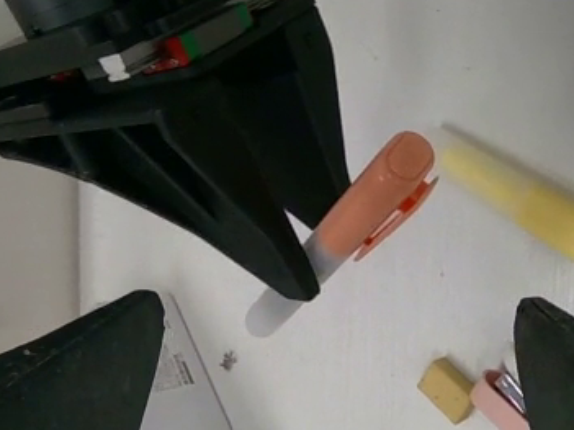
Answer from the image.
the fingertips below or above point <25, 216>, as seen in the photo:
below
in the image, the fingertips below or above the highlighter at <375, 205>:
below
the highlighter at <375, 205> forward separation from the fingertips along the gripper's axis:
3.7 cm
